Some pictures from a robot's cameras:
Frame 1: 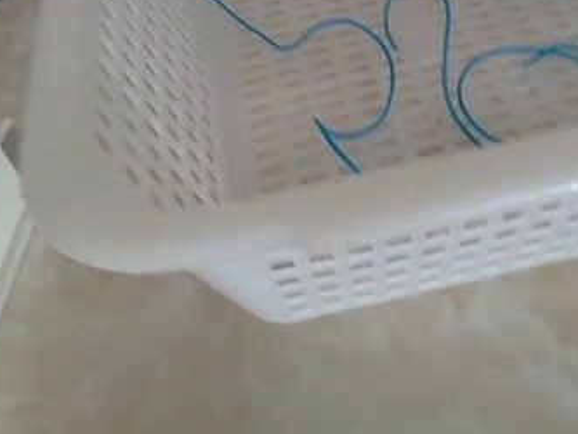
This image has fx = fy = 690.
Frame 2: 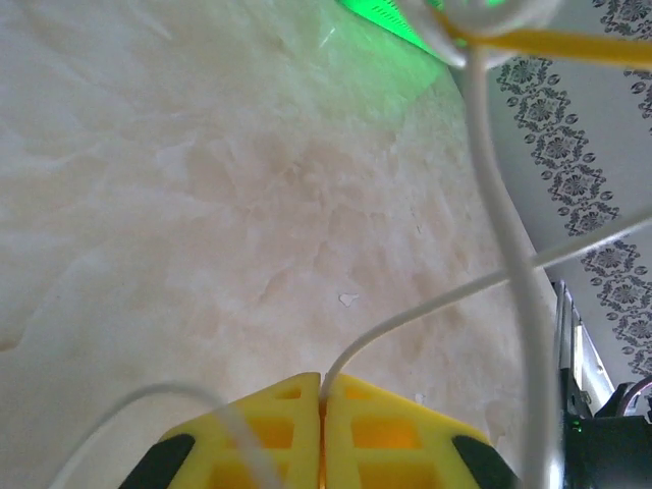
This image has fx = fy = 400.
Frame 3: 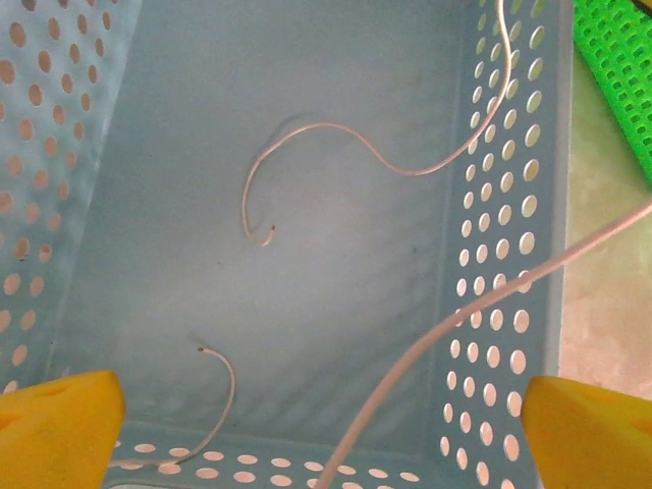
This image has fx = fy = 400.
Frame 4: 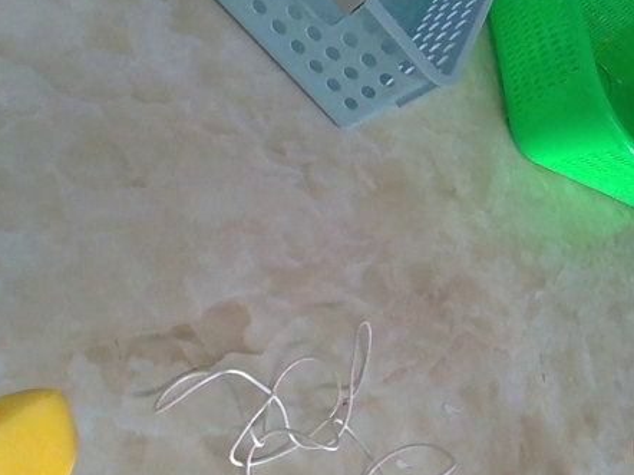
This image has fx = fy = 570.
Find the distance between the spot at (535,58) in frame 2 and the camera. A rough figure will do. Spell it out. fifty-five centimetres
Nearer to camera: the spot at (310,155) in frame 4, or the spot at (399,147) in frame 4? the spot at (310,155) in frame 4
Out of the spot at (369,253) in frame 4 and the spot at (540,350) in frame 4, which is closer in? the spot at (369,253) in frame 4
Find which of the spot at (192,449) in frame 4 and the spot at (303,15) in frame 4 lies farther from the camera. the spot at (303,15) in frame 4
